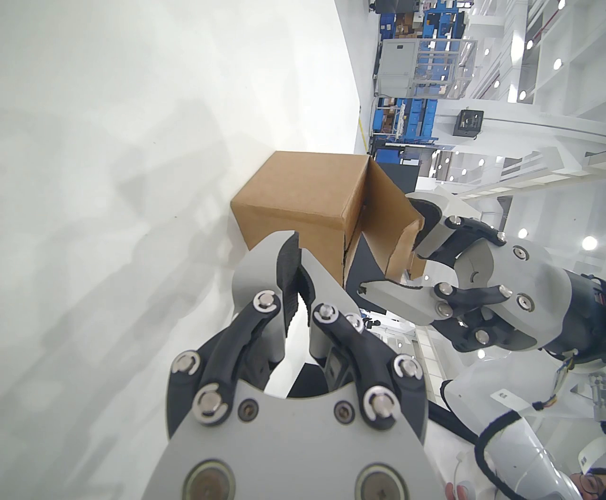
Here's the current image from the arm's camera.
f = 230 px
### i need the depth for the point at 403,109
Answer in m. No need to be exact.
Roughly 6.3 meters.

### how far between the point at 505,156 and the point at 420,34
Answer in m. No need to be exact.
Roughly 4.5 meters.

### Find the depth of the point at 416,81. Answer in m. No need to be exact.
Roughly 5.0 meters.

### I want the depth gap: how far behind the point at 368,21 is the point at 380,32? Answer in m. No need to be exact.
Roughly 1.4 meters.

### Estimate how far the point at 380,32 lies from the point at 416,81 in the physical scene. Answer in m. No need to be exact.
Roughly 1.4 meters.

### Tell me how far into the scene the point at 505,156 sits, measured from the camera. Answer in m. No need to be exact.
Roughly 6.6 meters.

